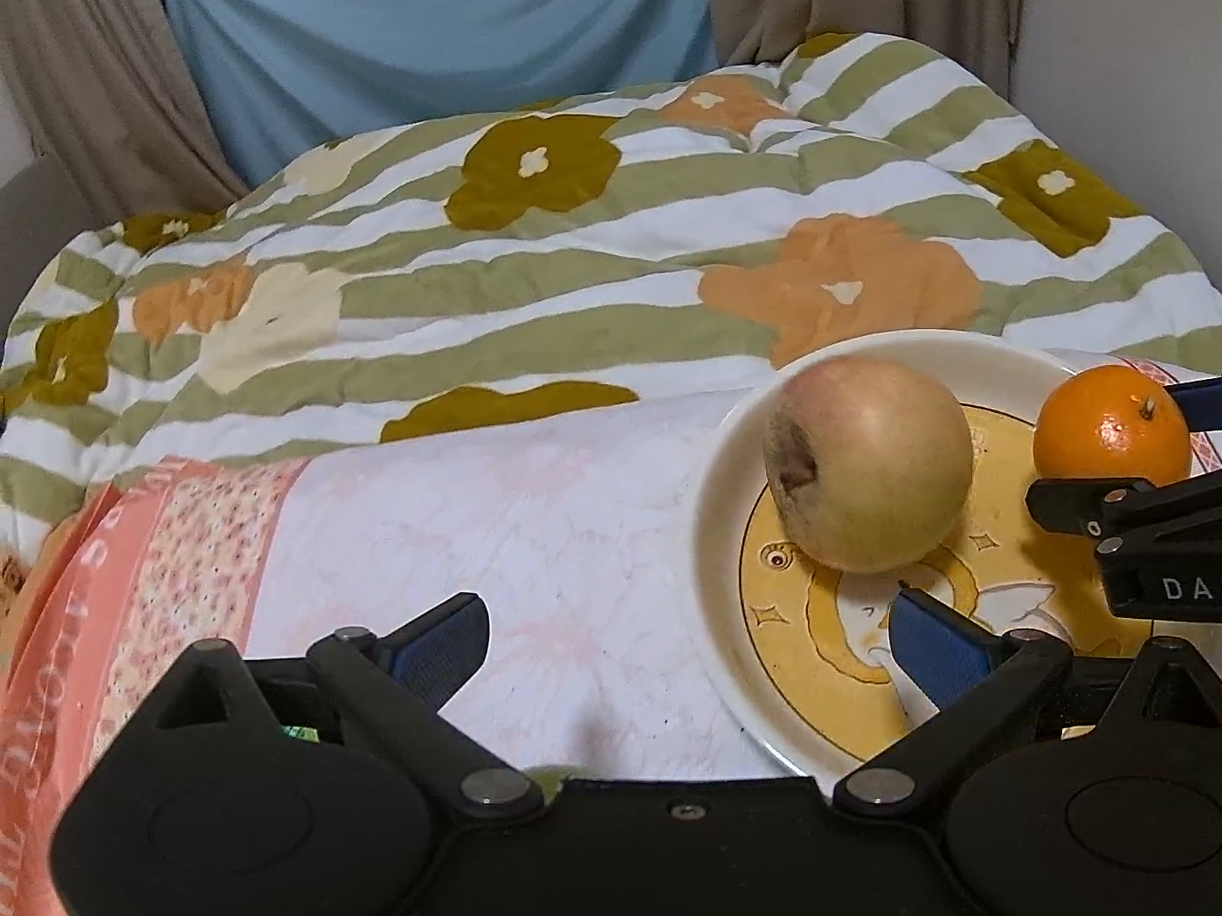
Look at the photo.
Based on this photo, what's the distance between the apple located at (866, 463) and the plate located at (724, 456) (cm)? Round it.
They're about 6 centimeters apart.
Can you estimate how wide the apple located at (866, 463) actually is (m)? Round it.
I'd estimate 0.07 meters.
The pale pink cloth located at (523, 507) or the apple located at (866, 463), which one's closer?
It looks like the apple is nearer.
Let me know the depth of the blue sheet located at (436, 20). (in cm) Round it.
Looks like 107 centimeters.
